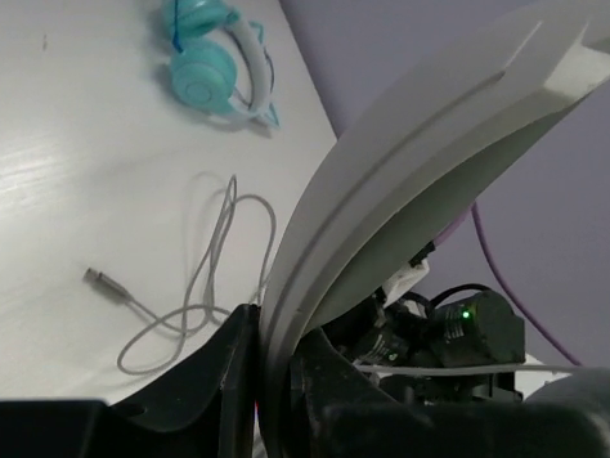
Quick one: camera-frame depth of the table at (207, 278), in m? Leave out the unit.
0.62
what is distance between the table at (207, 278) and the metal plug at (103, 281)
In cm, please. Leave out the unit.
14
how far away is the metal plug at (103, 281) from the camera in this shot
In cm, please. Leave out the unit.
52
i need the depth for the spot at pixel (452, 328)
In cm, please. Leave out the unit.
40
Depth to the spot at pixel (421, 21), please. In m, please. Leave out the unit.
0.78
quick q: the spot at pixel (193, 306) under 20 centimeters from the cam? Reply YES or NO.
NO
